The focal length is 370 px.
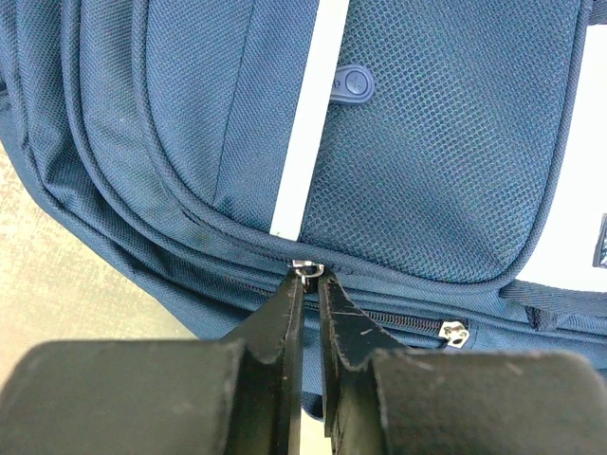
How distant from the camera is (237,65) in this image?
4.97 inches

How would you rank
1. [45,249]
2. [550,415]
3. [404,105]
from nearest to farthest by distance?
1. [550,415]
2. [404,105]
3. [45,249]

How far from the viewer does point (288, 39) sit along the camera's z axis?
120 millimetres

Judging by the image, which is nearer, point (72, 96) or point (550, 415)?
point (550, 415)

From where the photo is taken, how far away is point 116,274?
197 mm

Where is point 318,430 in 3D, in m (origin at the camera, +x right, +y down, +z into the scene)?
(0.006, 0.124, 0.226)

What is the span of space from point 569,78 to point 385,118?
74 mm

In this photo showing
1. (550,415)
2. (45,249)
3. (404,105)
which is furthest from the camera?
(45,249)

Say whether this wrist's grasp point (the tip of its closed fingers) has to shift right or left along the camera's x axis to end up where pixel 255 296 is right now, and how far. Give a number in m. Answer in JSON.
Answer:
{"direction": "left", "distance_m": 0.023}

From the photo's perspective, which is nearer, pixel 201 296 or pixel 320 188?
pixel 320 188

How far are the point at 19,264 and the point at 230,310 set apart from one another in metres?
0.117

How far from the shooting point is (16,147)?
142mm

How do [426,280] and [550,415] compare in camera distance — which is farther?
[426,280]

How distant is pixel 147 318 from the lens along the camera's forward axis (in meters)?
0.201

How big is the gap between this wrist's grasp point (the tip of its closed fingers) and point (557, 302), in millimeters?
106

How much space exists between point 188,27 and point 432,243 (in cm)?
11.4

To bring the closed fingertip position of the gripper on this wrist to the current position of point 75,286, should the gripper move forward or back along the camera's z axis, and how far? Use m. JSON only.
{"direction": "forward", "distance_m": 0.042}

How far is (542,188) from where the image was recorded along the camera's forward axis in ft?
0.449

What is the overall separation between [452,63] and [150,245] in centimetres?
13.5

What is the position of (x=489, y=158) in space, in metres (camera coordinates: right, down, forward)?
(0.065, -0.025, 0.132)

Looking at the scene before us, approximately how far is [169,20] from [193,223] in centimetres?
7.1

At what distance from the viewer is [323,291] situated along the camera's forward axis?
0.386 ft

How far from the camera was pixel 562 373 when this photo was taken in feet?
0.105

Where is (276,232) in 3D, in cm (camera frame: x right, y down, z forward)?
(-1.1, 0.2, 12.8)

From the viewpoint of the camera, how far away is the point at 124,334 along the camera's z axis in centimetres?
19.8

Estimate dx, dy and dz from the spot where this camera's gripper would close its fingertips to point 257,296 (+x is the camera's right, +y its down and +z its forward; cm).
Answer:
(-2.2, 1.0, 0.8)

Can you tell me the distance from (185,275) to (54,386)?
0.127 metres
